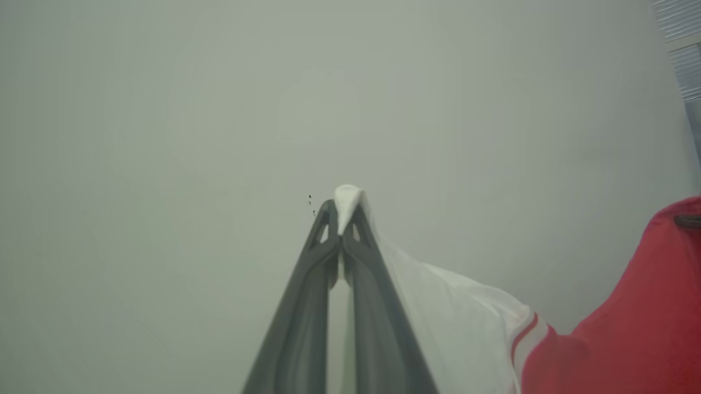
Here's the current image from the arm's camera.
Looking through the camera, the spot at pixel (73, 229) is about 33.6 centimetres away.
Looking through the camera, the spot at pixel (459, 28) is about 41.7 centimetres away.
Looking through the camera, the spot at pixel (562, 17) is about 43.3 centimetres away.
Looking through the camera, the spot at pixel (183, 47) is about 36.2 centimetres away.
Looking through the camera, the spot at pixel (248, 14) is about 37.4 centimetres away.
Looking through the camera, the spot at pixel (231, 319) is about 37.8 centimetres away.
